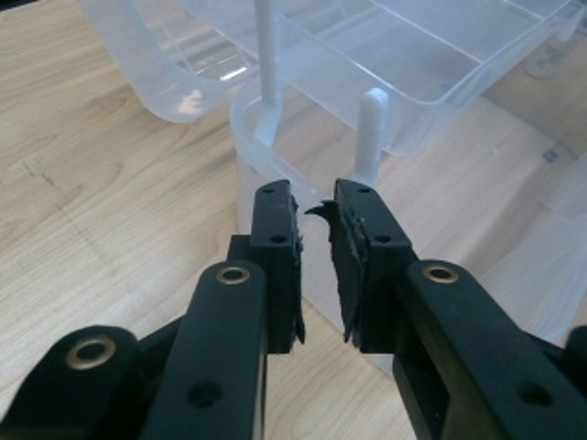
> what is distance of point column 343, row 255 to the camera
About 9.8 centimeters from the camera.
> Could you tell me how far apart point column 569, row 246 and point column 158, row 316 really are?
Somewhere around 23.9 centimeters.
> Tell me the distance from the viewpoint to point column 288, row 396.
That's 22.9 centimeters.
> closer to camera: point column 127, row 116 or point column 24, row 334?
Point column 24, row 334, I think.
> Report the point-to-point distance between point column 343, row 255 and point column 24, row 334.
That's roughly 22.0 centimeters.
> Please compute the straight-line distance between point column 288, row 396 and point column 127, row 116.
They're about 25.7 centimeters apart.
